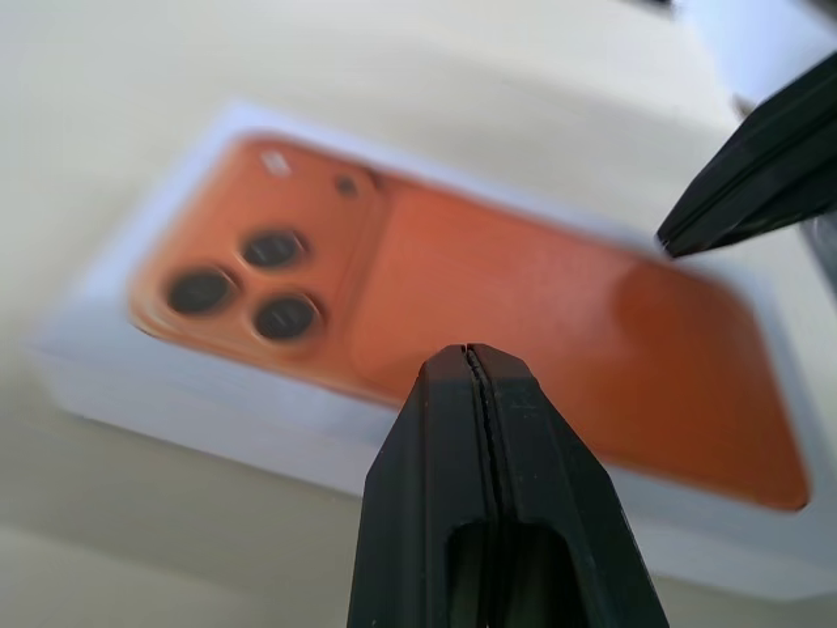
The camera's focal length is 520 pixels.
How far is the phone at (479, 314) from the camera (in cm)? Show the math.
Physical size ≈ 14.5 cm
Edges: (174, 225), (781, 402)
Size in the image = sqrt((781 - 174)^2 + (402 - 225)^2) = 632 px
Distance from the camera = focal length * physical size / size in the image = 520 * 14.5 / 632 = 11.9 cm
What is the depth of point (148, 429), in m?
0.106
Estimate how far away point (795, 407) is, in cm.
12.4
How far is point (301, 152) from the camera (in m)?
0.131
